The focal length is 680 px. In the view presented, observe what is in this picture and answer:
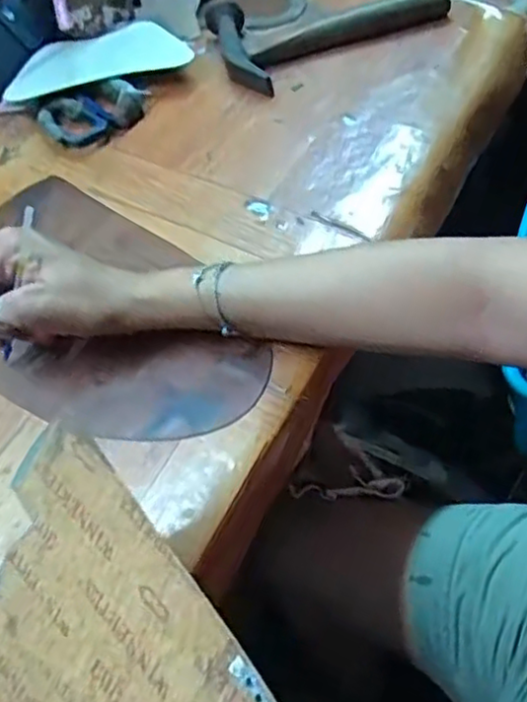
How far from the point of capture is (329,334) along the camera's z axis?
412 millimetres

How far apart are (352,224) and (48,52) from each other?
1.114 feet

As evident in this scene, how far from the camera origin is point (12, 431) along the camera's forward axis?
1.511 ft

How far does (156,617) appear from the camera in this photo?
287mm

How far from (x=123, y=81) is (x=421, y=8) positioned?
0.895 ft

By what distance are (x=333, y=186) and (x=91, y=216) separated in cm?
19.0

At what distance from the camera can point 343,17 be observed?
588 mm

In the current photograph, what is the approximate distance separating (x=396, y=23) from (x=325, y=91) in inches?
3.59

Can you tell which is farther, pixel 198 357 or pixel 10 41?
pixel 10 41

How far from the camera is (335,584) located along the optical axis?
0.602 m

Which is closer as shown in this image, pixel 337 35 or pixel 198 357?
pixel 198 357

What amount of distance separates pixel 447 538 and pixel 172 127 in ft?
1.376

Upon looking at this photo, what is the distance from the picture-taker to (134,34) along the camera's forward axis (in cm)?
64.4

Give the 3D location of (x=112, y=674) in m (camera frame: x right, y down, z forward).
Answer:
(-0.062, 0.138, 0.299)

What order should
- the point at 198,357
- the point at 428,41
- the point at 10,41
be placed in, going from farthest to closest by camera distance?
the point at 10,41 > the point at 428,41 > the point at 198,357

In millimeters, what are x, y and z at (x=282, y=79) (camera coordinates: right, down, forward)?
(21, -239, 599)

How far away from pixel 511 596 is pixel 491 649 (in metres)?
0.041

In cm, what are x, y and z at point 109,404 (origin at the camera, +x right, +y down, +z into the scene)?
(-9.6, 3.5, 45.5)

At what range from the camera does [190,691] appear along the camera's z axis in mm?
271

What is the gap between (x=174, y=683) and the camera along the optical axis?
0.277m

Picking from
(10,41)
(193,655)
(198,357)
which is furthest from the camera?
(10,41)

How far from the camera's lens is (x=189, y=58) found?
24.21 inches

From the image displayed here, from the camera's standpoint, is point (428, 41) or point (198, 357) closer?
point (198, 357)
